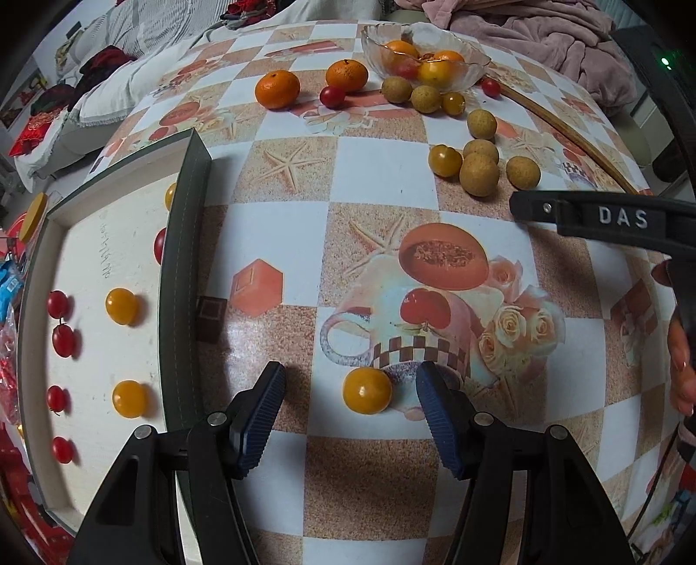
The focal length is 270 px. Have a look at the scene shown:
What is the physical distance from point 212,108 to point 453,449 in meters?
0.32

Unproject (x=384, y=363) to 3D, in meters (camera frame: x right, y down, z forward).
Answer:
(0.016, 0.032, 0.125)

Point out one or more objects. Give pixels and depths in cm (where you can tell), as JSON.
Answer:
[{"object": "yellow tomato", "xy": [366, 390], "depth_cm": 10.6}, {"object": "glass bowl", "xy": [472, 65]}, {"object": "bench", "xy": [625, 148]}, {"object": "tray", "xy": [183, 226], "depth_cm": 12.5}]

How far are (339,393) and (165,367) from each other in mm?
81

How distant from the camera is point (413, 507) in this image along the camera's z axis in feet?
0.33

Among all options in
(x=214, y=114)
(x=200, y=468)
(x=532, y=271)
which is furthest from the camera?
(x=214, y=114)

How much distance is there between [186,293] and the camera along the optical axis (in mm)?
124

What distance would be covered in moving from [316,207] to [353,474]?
5.72 inches

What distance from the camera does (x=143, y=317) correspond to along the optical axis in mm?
127

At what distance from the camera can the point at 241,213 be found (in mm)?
151

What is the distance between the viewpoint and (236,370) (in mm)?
124

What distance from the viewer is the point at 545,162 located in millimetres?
169

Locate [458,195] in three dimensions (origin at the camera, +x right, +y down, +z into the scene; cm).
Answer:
(6.9, -6.5, 15.4)

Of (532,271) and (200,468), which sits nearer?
(200,468)

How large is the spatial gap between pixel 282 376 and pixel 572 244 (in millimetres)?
210

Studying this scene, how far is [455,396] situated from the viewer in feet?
0.29

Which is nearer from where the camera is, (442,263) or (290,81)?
(442,263)

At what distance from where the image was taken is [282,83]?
15.9cm
